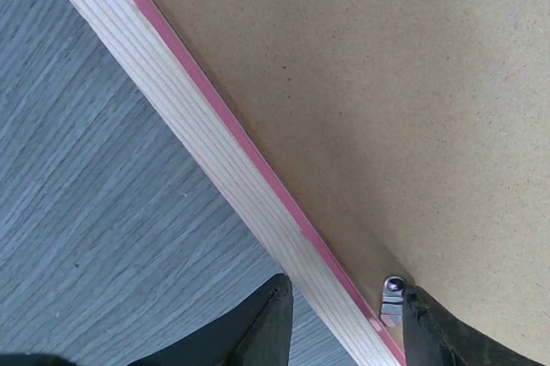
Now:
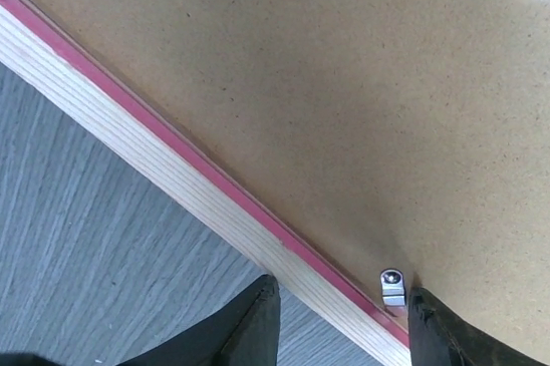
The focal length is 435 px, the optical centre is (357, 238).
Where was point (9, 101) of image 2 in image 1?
[17, 51]
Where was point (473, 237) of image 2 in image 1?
[466, 255]
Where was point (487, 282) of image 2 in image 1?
[470, 302]
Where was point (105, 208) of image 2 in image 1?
[92, 181]
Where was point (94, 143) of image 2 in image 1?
[102, 110]
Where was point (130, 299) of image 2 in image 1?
[91, 285]
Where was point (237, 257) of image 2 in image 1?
[224, 251]
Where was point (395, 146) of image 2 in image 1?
[412, 159]
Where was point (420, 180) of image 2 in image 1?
[428, 194]
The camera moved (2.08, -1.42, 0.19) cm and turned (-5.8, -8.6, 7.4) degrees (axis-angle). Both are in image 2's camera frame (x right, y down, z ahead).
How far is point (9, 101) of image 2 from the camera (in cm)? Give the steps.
Same point in image 1: (17, 51)
Lens distortion: small
Corrected for the turn = (17, 51) rotated by (5.8, 8.6, -7.4) degrees = (79, 58)
Shift in x = 79 - 9 = 70 px
Pixels from centre = 79 - 357 = -278 px
Depth = (focal length * move right - pixels from centre * move ahead) / shift = (435 * 2.08 - (-278) * 0.19) / 70 = (904.8 - (-52.82)) / 70 = 957.62 / 70 = 13.7 cm
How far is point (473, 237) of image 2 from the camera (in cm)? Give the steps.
Same point in image 1: (466, 255)
Lens distortion: small
Corrected for the turn = (466, 255) rotated by (5.8, 8.6, -7.4) degrees = (537, 191)
Shift in x = 537 - 473 = 64 px
Pixels from centre = 537 - 357 = 180 px
Depth = (focal length * move right - pixels from centre * move ahead) / shift = (435 * 2.08 - 180 * 0.19) / 64 = (904.8 - 34.2) / 64 = 870.6 / 64 = 13.6 cm
